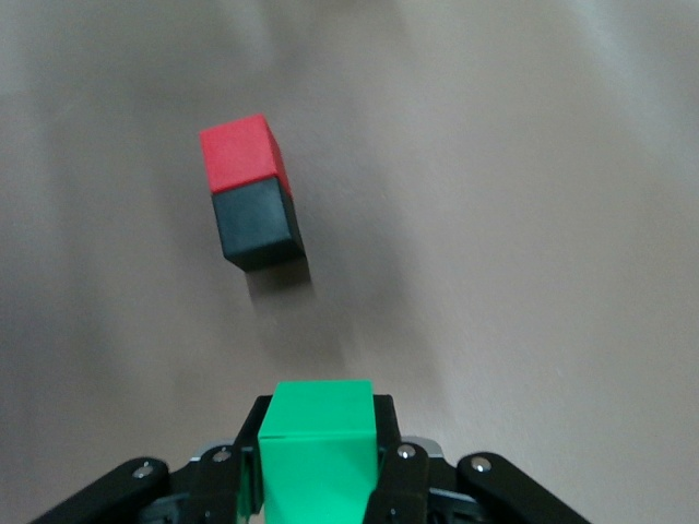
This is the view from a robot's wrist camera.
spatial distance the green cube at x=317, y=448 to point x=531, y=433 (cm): 14.1
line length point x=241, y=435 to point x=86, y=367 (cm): 15.2
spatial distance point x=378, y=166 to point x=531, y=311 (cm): 11.5
